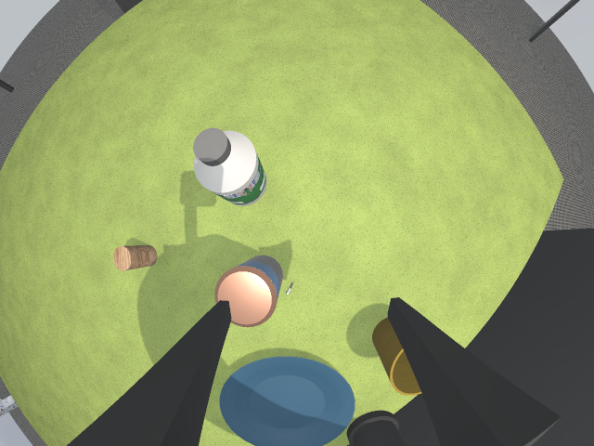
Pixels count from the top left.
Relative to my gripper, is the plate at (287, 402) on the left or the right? left
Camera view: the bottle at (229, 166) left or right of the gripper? left
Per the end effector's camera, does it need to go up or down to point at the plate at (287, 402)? down
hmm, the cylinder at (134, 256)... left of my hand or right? left
